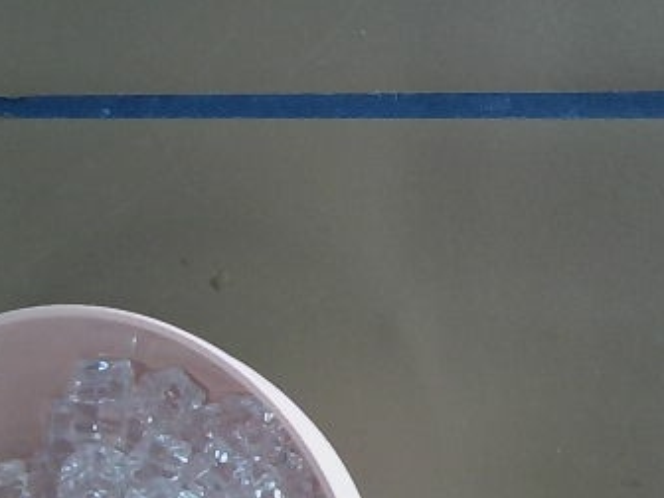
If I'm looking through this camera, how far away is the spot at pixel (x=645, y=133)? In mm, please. 335
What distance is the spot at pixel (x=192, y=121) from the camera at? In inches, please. 15.7
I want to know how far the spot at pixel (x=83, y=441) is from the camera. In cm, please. 34.2
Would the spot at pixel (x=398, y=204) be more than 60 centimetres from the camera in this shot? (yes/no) no
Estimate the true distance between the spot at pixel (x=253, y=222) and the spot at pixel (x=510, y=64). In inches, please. 4.8
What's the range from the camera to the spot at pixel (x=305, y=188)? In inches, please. 14.9
